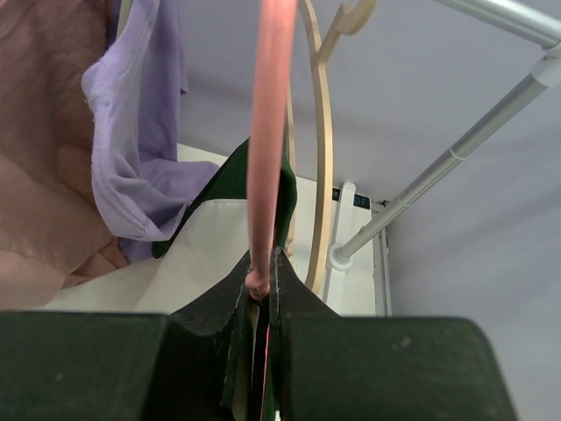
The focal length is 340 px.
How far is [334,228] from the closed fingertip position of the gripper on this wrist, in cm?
59.8

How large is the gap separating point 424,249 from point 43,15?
68.1 centimetres

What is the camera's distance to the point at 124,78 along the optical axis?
0.883ft

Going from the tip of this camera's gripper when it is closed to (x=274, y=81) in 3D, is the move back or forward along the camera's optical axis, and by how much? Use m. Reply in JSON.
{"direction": "back", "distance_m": 0.076}

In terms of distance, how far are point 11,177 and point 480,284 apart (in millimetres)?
624

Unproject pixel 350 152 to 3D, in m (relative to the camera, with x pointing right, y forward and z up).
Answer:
(0.142, 0.702, 0.130)

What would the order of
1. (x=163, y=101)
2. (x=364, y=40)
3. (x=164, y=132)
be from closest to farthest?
1. (x=364, y=40)
2. (x=163, y=101)
3. (x=164, y=132)

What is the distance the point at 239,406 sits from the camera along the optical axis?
76 millimetres

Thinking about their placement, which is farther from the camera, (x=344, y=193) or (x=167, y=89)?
(x=344, y=193)

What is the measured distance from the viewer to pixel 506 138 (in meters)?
0.556

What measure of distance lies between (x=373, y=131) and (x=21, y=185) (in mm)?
546

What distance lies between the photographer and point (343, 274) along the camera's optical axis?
2.203 feet

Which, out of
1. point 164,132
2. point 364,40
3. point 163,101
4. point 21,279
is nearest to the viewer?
point 21,279

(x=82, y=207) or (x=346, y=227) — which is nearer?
(x=82, y=207)

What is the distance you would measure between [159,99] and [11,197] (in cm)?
28.2

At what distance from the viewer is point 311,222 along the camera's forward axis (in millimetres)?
730

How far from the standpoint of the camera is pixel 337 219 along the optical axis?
0.737m

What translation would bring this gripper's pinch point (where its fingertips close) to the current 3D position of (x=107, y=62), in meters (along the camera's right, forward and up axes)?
(-0.120, 0.097, 0.128)

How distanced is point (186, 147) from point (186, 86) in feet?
0.623

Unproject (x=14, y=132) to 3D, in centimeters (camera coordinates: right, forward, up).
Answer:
(-25.1, 32.0, 7.9)

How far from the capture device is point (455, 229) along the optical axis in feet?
2.033

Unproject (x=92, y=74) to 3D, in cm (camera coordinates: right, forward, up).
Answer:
(-13.2, 23.8, 9.8)

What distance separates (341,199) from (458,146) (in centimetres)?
38.9

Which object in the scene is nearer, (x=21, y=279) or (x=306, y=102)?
(x=21, y=279)

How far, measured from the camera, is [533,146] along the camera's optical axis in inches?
19.91

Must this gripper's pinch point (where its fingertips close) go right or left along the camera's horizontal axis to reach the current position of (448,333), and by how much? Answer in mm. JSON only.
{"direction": "right", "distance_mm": 23}

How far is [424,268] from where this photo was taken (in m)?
0.675
